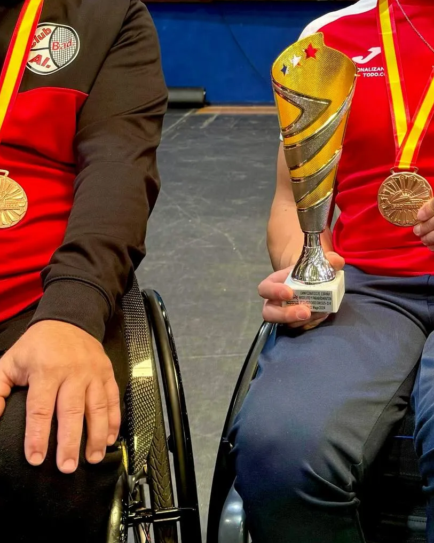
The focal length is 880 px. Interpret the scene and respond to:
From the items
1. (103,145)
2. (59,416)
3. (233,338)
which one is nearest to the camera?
(59,416)

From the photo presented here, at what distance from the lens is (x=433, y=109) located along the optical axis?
4.30 ft

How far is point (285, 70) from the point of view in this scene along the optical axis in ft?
3.77

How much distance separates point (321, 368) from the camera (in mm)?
1167

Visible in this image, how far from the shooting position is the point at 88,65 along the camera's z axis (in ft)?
4.25

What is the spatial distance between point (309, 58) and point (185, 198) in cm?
306

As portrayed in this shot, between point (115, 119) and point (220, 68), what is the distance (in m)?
5.67

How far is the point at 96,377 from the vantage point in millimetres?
1075

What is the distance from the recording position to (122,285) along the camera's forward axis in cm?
122

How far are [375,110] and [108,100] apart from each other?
0.41 m

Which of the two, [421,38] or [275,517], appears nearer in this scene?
[275,517]

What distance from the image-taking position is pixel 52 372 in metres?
1.04

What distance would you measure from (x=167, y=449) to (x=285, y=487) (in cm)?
28

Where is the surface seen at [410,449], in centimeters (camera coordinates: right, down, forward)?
(25, 23, 114)

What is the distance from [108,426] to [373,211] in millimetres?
545

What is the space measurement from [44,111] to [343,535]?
27.8 inches

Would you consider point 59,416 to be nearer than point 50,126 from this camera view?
Yes

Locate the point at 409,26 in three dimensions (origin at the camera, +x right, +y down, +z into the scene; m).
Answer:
(0.31, -0.39, 1.38)

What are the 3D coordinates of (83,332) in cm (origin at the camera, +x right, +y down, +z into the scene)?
(-16, 7, 109)

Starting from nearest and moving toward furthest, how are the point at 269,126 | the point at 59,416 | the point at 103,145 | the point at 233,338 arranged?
the point at 59,416 → the point at 103,145 → the point at 233,338 → the point at 269,126

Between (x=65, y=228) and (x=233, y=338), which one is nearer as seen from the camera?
(x=65, y=228)

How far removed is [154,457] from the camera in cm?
126

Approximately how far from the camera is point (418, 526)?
110cm
